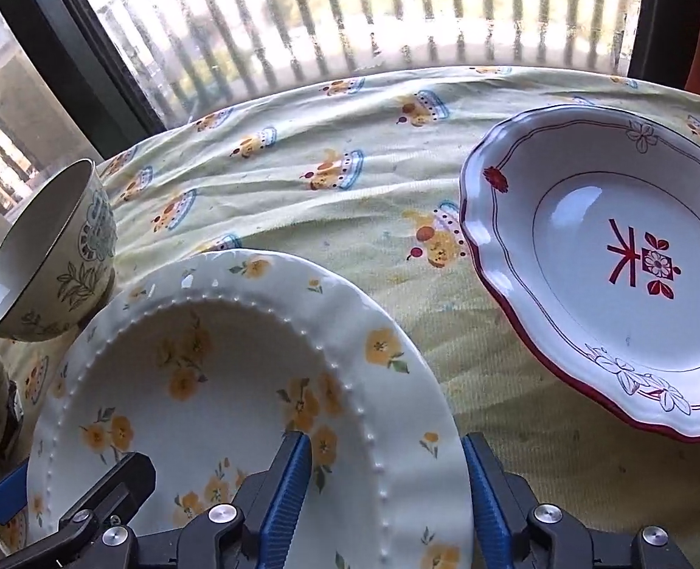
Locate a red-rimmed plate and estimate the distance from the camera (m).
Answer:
[637, 271], 0.129 m

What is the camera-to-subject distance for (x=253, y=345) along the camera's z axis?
0.135 meters

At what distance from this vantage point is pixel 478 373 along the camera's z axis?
5.11 inches

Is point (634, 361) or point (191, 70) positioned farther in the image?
point (191, 70)

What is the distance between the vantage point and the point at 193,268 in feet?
0.494

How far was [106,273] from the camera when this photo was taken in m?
0.191

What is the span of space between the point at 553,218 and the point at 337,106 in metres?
0.173

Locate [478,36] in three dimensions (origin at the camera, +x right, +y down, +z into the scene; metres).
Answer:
(0.573, -1.241, 1.457)

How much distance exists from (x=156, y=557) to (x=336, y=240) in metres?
0.150

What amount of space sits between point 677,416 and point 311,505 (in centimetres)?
12.3

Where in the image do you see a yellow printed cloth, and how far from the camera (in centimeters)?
[363, 174], 20.3 centimeters

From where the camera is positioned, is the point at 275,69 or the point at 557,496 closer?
the point at 557,496

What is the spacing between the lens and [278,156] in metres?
0.233

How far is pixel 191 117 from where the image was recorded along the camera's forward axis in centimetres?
195.7

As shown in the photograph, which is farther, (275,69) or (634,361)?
(275,69)

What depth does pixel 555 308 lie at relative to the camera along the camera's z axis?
117 mm

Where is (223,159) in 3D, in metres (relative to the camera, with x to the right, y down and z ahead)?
(-0.091, -0.092, 0.249)

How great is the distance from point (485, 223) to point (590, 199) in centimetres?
7.5

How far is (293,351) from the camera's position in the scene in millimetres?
124
